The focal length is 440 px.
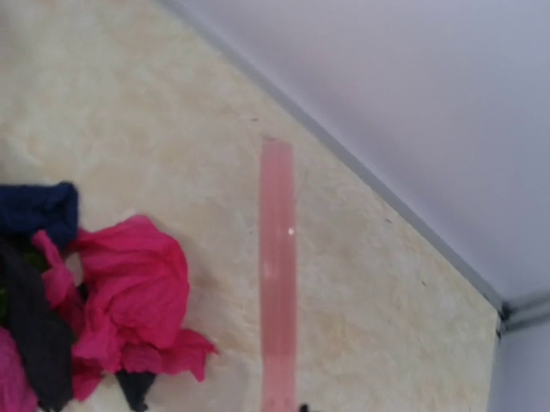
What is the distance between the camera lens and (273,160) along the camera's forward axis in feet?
1.281

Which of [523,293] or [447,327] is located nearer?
[447,327]

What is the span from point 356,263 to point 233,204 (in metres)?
0.130

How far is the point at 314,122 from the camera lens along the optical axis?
46.3 centimetres

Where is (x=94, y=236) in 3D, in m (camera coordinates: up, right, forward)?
(-0.018, -0.108, 0.257)

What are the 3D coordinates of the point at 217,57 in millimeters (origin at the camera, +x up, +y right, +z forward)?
(146, -52, 414)

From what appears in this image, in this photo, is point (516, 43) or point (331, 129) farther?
point (331, 129)

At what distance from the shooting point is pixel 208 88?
0.387 meters

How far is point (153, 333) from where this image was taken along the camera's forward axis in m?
0.233

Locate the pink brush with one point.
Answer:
(277, 275)

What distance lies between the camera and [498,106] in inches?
15.00

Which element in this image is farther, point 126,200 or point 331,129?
point 331,129

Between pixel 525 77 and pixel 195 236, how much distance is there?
1.044 feet

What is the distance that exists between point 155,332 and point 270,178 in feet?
0.600

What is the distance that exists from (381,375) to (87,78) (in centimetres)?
34.4

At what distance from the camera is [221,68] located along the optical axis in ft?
1.343

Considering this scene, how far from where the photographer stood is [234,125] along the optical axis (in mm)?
384

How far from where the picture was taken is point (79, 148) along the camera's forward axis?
292 mm
